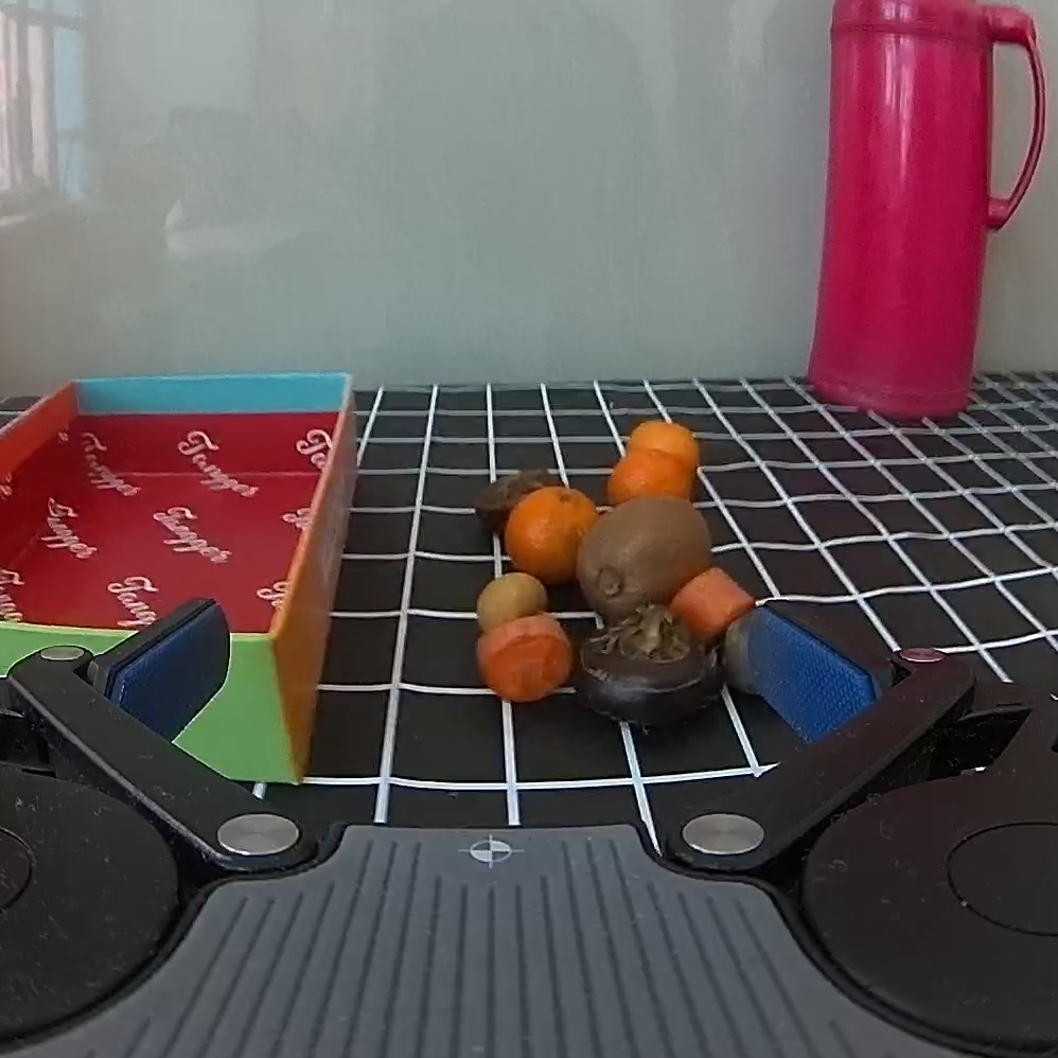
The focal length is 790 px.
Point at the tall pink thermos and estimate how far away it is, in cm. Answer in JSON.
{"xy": [912, 161], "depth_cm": 47.8}
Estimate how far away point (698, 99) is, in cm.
56.7
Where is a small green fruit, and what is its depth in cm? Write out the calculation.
Position in the image: (511, 601)
Edges: (476, 610), (543, 586)
Apparent span = √((543 − 476)² + (610 − 586)²) = 71 px
True span ≈ 2.7 cm
Depth = focal length × true span / apparent span = 790 × 2.7 / 71 = 30.0 cm
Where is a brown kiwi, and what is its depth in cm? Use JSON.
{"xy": [644, 553], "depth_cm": 28.8}
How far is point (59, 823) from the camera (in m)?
0.056
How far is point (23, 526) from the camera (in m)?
0.343
